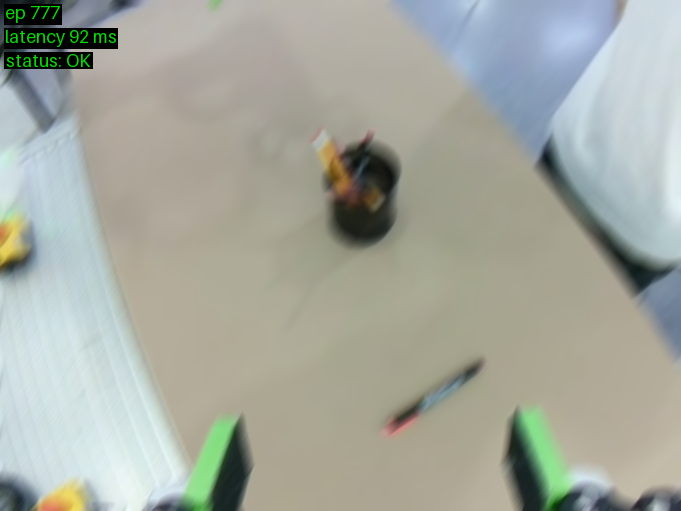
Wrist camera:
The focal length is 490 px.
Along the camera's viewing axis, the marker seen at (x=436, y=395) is 21.0 in out.
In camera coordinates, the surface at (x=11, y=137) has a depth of 44.7 in.
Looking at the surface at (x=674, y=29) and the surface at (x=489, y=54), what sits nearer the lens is the surface at (x=674, y=29).
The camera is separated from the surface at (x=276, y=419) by 21.2 in.
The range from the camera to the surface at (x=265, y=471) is 20.3 in.
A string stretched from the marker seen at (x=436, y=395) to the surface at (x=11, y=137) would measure 50.7 in.
